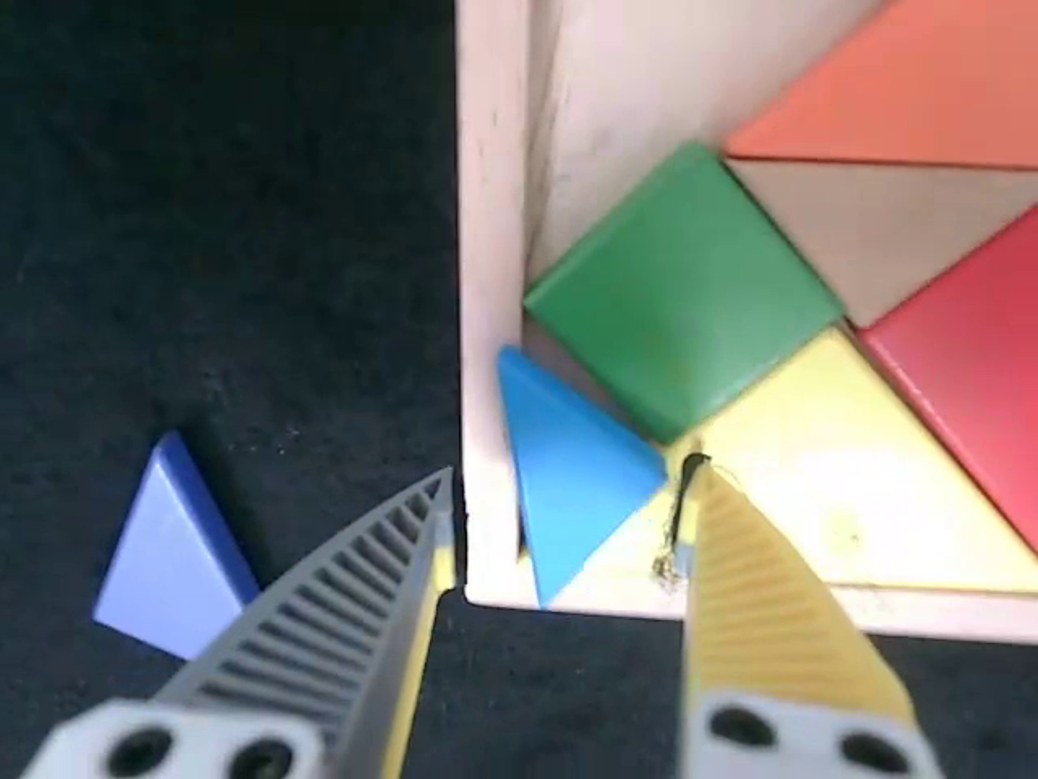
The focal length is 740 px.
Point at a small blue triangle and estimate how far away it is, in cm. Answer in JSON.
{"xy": [560, 448], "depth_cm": 12.0}
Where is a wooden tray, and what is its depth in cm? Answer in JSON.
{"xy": [487, 245], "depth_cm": 11.7}
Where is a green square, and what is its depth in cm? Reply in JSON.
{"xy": [680, 309], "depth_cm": 11.6}
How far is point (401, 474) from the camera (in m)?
0.142
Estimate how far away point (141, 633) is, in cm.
15.4
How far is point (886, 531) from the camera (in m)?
0.133
